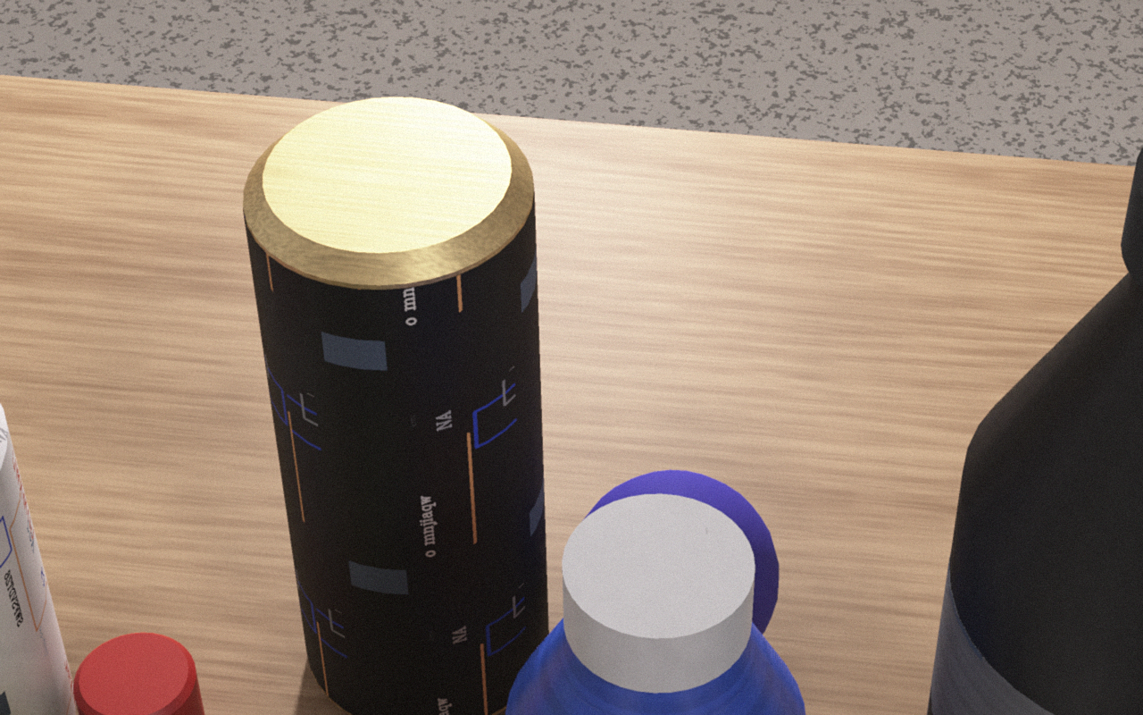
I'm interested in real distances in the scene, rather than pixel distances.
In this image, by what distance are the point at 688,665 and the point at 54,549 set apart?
0.226 m

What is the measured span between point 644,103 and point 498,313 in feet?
4.803

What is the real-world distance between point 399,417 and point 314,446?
0.071ft

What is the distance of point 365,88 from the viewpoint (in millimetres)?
1887

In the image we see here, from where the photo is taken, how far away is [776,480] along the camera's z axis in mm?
546

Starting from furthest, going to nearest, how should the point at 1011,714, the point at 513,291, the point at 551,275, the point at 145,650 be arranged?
the point at 551,275
the point at 145,650
the point at 513,291
the point at 1011,714

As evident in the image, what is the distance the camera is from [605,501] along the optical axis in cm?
48.8

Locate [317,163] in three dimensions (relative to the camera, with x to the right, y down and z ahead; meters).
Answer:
(-0.046, -0.035, 0.421)

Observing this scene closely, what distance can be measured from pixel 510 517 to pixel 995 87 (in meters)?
1.486

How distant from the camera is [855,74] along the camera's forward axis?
1891mm

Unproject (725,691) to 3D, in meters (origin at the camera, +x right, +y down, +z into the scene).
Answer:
(0.024, 0.052, 0.363)

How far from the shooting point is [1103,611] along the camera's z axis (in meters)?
0.328

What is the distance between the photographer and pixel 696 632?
1.145ft

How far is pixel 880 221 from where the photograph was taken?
615 mm

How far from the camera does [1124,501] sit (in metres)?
0.323

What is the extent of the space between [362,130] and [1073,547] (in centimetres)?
16.3

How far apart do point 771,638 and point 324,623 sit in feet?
0.334

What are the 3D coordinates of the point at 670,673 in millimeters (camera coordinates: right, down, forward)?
(15, 48, 354)

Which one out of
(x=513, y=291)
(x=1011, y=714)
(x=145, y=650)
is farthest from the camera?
(x=145, y=650)

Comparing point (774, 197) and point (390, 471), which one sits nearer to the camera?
point (390, 471)

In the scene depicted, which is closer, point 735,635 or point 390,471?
point 735,635

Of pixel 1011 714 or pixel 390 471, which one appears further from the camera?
pixel 390 471

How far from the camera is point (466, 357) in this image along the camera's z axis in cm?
41.9
